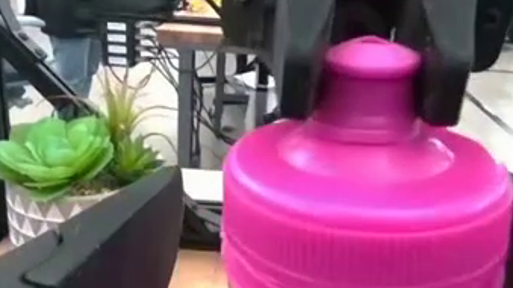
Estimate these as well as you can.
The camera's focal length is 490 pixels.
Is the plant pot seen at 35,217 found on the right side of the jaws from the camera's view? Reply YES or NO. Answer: NO
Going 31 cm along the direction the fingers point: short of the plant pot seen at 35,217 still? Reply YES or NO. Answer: NO
